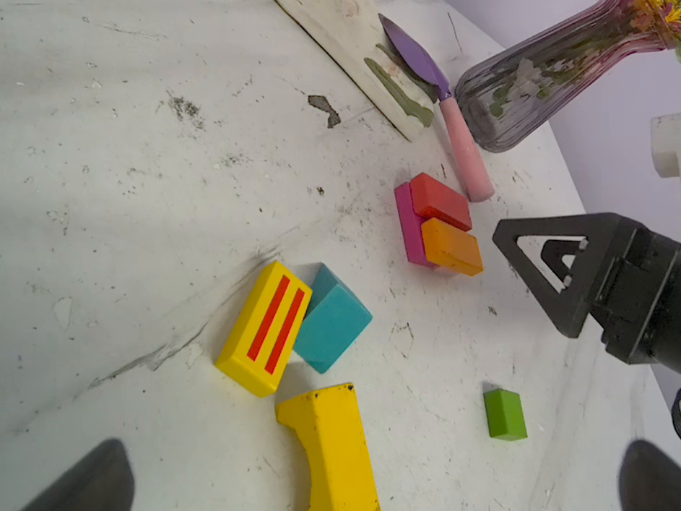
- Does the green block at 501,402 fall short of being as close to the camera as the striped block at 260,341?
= yes
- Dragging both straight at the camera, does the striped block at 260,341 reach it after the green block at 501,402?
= no
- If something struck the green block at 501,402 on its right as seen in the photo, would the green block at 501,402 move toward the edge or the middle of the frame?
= the middle
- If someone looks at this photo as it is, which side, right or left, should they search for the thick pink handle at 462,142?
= right
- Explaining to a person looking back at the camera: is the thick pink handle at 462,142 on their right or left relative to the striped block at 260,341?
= left
